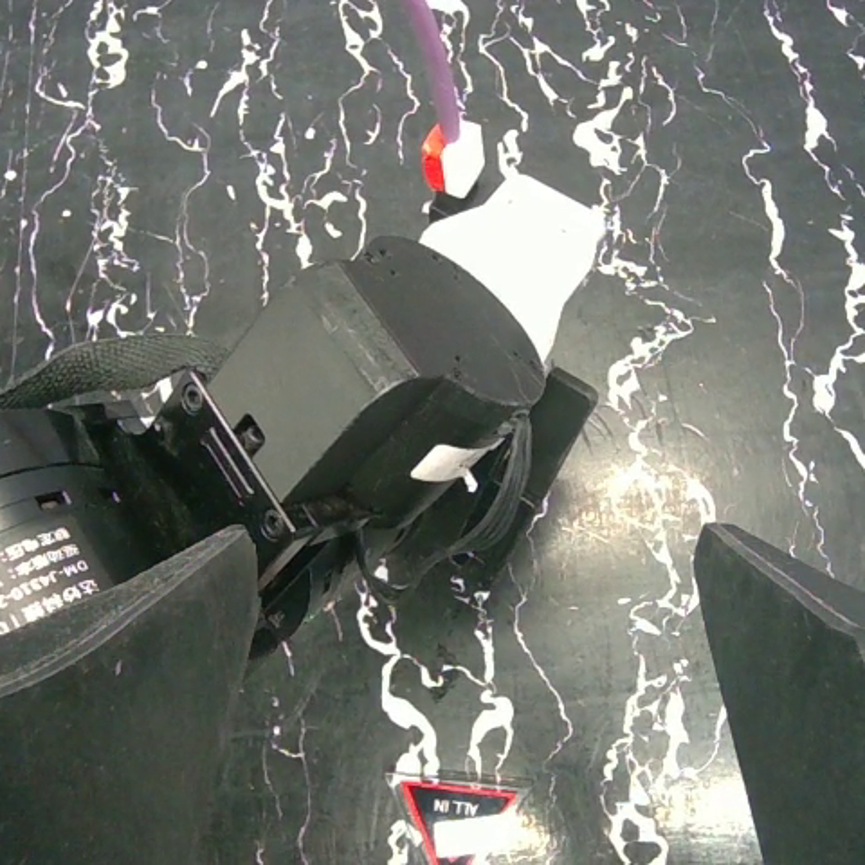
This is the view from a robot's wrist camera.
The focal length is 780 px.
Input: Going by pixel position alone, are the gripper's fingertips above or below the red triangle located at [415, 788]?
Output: above
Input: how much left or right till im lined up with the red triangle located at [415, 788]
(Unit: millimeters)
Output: left: 33 millimetres
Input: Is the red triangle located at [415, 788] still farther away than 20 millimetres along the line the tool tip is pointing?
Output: yes
